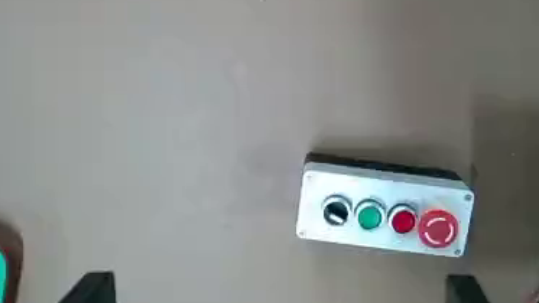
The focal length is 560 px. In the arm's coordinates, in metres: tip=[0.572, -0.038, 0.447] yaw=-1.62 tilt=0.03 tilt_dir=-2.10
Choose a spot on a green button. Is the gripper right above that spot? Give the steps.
Green button: at (367, 215)
Spot straight below the gripper: (302, 90)
Gap right in the image ≈ 0.063 m
Gap up in the image ≈ -0.116 m
Image right, in the arm's axes = (cos(yaw), sin(yaw)) = (cos(-1.62), sin(-1.62)) = (-0.049, -0.999)
Image up, in the arm's axes = (-sin(yaw), cos(yaw)) = (0.999, -0.049)
Move = gap right * image right + gap up * image up = 0.063 * (-0.049, -0.999) + (-0.116) * (0.999, -0.049) = (-0.119, -0.057) m
Target = tip + move = (0.572, -0.038) + (-0.119, -0.057) = (0.453, -0.095) m
Length of the move = sqrt((-0.119)^2 + (-0.057)^2) = 0.132 m
Lined up (within 0.02 m)? 0.132 >= 0.02, so no
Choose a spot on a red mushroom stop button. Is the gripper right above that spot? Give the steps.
Red mushroom stop button: at (438, 227)
Spot straight below the gripper: (302, 90)
Gap right in the image ≈ 0.130 m
Gap up in the image ≈ -0.125 m
Image right, in the arm's axes = (cos(yaw), sin(yaw)) = (cos(-1.62), sin(-1.62)) = (-0.049, -0.999)
Image up, in the arm's axes = (-sin(yaw), cos(yaw)) = (0.999, -0.049)
Move = gap right * image right + gap up * image up = 0.130 * (-0.049, -0.999) + (-0.125) * (0.999, -0.049) = (-0.131, -0.124) m
Target = tip + move = (0.572, -0.038) + (-0.131, -0.124) = (0.441, -0.162) m
Length of the move = sqrt((-0.131)^2 + (-0.124)^2) = 0.180 m
Lined up (within 0.02 m)? 0.180 >= 0.02, so no
